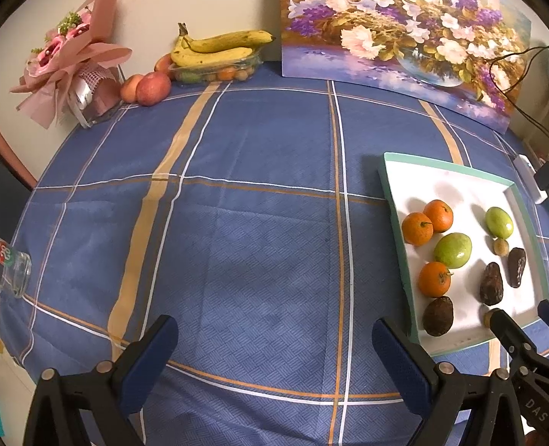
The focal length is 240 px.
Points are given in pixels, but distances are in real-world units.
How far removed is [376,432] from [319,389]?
0.076 meters

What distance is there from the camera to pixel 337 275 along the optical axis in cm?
21.3

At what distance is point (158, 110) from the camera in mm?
373

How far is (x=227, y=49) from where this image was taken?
1.207 ft

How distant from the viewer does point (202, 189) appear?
10.54 inches

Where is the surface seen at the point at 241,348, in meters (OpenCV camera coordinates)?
(-0.029, 0.109, 0.182)

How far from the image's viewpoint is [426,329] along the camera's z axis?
0.549ft

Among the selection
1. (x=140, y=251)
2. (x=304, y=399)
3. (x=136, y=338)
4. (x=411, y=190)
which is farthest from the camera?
(x=411, y=190)

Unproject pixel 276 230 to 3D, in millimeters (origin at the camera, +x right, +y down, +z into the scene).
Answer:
(2, 8, 238)

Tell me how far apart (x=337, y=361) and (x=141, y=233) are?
0.247m

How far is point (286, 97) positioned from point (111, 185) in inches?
12.34

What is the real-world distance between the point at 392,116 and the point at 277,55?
0.301m

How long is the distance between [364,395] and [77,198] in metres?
0.466

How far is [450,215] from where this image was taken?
0.681 ft

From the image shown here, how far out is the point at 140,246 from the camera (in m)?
0.234

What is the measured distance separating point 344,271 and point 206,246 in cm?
14.0

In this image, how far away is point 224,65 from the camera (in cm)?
37.3

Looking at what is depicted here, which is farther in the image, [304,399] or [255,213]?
[255,213]

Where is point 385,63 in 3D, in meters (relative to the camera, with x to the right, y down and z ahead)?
(0.216, -0.322, 0.346)

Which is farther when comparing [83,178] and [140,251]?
[83,178]

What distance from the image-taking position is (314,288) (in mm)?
207

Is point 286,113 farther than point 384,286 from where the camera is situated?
Yes

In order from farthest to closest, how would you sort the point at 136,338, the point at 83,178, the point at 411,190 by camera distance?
the point at 83,178, the point at 411,190, the point at 136,338
